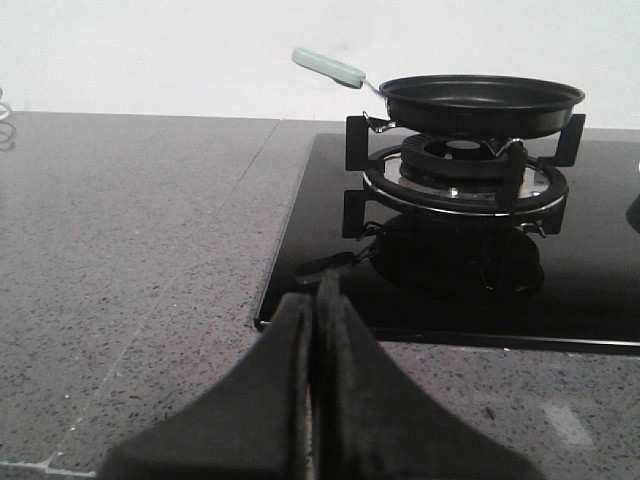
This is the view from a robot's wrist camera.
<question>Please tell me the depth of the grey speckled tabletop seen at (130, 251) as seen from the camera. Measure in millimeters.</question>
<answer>Maybe 334 millimetres.</answer>
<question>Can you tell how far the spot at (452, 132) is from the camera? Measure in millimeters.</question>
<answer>I'd estimate 365 millimetres.</answer>
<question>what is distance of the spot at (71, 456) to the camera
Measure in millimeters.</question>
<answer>That's 184 millimetres.</answer>
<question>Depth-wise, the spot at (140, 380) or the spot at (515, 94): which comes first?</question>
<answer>Going with the spot at (140, 380).</answer>
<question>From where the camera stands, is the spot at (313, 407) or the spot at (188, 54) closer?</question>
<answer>Closer: the spot at (313, 407)</answer>
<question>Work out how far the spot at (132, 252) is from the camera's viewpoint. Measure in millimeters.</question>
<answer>I'd say 333 millimetres.</answer>
